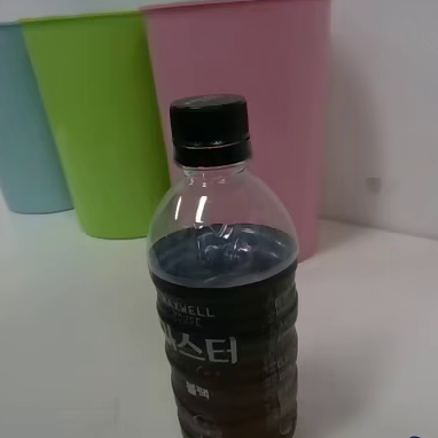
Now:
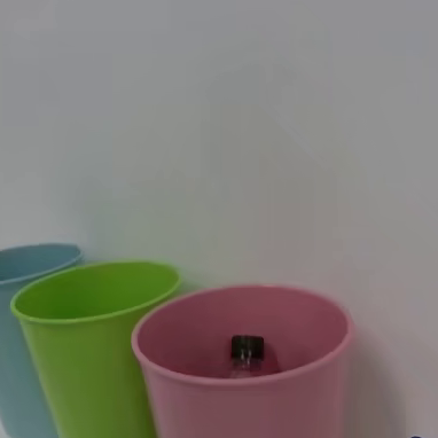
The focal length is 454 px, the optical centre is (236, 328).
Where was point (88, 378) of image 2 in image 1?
[93, 86]
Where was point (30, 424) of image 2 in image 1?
[33, 191]
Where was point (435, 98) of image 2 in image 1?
out of view
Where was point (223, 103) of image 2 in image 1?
out of view
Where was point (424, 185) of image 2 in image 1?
out of view
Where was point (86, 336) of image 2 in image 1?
[90, 33]
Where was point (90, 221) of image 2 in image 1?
out of view
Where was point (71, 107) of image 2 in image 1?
out of view
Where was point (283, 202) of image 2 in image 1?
out of view
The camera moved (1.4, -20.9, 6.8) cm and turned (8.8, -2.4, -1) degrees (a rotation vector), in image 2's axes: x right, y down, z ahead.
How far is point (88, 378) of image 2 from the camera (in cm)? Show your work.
In image 1: (93, 86)
Lens distortion: small
Without the rotation = (93, 86) rotated by (-8.8, 2.4, 1) degrees = (126, 169)
Shift in y = 169 - 378 = -209 px
Pixels from centre = 169 - 328 = -159 px
Depth = (focal length * move down - pixels from centre * move ahead) / shift = (454 * (-20.9) - (-159) * 6.8) / (-209) = (-9488.6 - (-1081.2)) / (-209) = -8407.4 / (-209) = 40.2 cm
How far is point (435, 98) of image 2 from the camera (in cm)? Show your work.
In image 1: out of view, so can't triangulate
Depth by eye ≈ 29.5 cm
